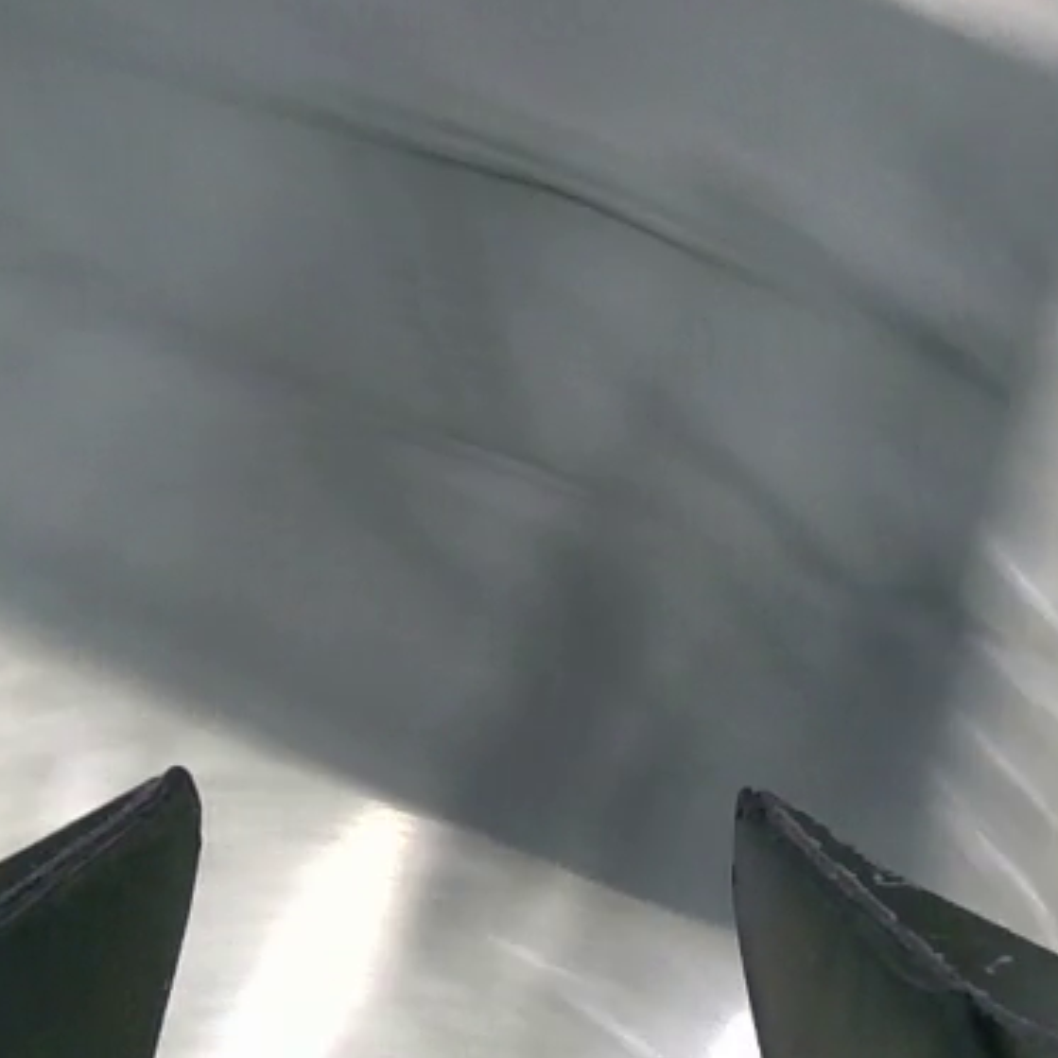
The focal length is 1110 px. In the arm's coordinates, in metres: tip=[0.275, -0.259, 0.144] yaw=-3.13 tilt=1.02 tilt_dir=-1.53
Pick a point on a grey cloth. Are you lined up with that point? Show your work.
Grey cloth: pixel (494, 390)
Going straight down, the gripper lands at: (510, 824)
Gap right in the image ~ -0.005 m
Gap up in the image ~ 0.111 m
Image right, in the arm's axes = (cos(yaw), sin(yaw)) = (cos(-3.13), sin(-3.13)) = (-1.000, -0.012)
Image up, in the arm's axes = (-sin(yaw), cos(yaw)) = (0.012, -1.000)
Move = gap right * image right + gap up * image up = -0.005 * (-1.000, -0.012) + 0.111 * (0.012, -1.000) = (0.006, -0.111) m
New position = tip + move = (0.275, -0.259) + (0.006, -0.111) = (0.281, -0.370) m
Distance to move = sqrt(0.006**2 + (-0.111)**2) = 0.111 m
Lined up (within 0.02 m)? 0.111 >= 0.02, so no
